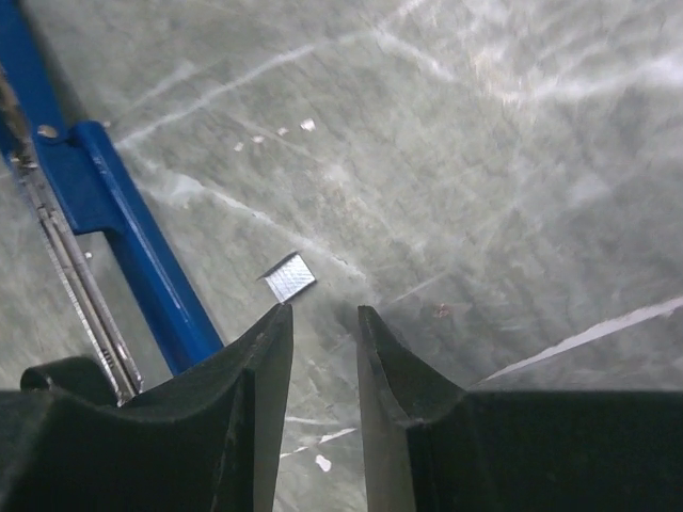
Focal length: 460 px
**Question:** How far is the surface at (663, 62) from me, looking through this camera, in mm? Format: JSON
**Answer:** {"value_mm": 113}

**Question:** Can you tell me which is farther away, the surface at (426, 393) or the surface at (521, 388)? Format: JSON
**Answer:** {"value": "surface at (521, 388)"}

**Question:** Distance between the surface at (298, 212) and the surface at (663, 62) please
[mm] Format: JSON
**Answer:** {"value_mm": 113}

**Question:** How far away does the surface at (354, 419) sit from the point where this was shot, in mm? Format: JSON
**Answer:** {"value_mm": 172}

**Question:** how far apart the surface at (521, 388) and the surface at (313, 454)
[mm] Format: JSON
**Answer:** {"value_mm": 87}

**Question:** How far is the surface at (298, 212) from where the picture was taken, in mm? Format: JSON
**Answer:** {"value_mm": 164}

